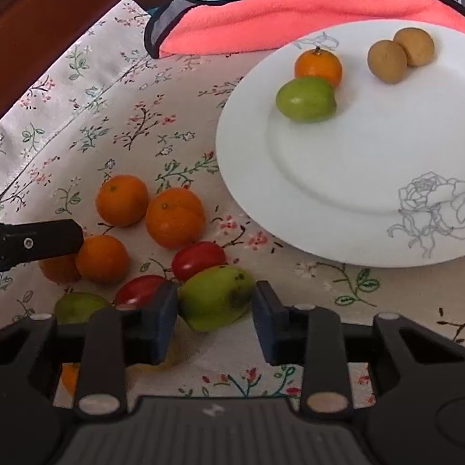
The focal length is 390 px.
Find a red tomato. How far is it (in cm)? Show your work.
Pixel: (198, 256)
Edge pixels: (172, 269), (222, 248)
Apparent size = √((222 - 172)² + (269 - 248)²) = 54 px
Real size ≈ 2.7 cm
Depth = focal length × real size / apparent size = 390 × 2.7 / 54 = 19.5 cm
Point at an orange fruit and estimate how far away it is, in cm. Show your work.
Pixel: (123, 198)
Edge pixels: (113, 225), (131, 175)
Apparent size = √((131 - 113)² + (225 - 175)²) = 53 px
Real size ≈ 3.2 cm
Depth = focal length × real size / apparent size = 390 × 3.2 / 53 = 23.5 cm
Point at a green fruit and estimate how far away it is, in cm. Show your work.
Pixel: (216, 296)
Edge pixels: (207, 269), (227, 324)
Apparent size = √((227 - 207)² + (324 - 269)²) = 59 px
Real size ≈ 2.2 cm
Depth = focal length × real size / apparent size = 390 × 2.2 / 59 = 14.5 cm
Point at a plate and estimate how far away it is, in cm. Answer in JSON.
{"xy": [424, 170], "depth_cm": 18.0}
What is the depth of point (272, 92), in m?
0.251
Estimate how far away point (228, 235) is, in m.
0.206
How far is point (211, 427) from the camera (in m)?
0.051
